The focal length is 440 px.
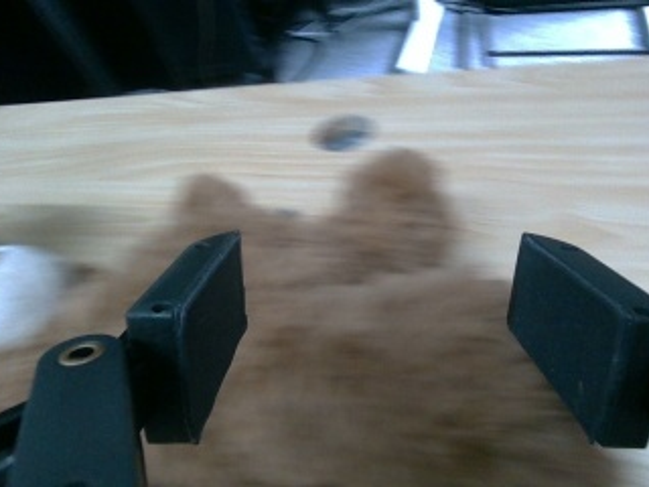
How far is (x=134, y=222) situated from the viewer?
0.366 meters

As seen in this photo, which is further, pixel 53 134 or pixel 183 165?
pixel 53 134

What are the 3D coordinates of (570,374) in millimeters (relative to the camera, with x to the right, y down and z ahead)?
(48, 26, 84)

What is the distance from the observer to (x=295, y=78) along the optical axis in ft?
5.525

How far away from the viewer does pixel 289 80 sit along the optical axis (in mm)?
1674

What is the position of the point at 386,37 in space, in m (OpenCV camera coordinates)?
(0.241, -0.801, 1.704)

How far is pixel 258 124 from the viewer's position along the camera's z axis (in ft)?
1.357

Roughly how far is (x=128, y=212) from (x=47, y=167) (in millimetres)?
161

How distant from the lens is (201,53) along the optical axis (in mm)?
1586

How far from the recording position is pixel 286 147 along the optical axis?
38.0 cm

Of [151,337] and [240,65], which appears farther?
[240,65]

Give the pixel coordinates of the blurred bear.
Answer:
(341,335)

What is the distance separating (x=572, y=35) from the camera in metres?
1.322

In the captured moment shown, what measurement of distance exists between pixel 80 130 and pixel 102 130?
0.036 m

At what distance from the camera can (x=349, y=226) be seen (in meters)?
0.289

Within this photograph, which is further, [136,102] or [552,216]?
[136,102]

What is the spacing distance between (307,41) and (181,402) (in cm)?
198.8

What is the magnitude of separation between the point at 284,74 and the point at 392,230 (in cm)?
159.3
